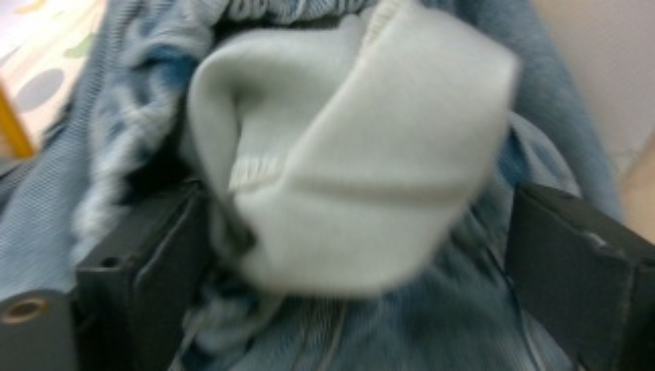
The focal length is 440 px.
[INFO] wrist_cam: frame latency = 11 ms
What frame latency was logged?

The logged frame latency was 11 ms.

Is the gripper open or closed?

It's open.

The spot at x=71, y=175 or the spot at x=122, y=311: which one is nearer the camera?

The closer one is the spot at x=122, y=311.

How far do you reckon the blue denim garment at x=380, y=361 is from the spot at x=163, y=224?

They're about 0.065 metres apart.

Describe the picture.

A blurry close-up shows a pale, folded piece of fabric on top of blue denim, with dark gripper fingers on both sides.

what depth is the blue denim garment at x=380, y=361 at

I'd estimate 0.109 metres.

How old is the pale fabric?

Can't tell from the photo.

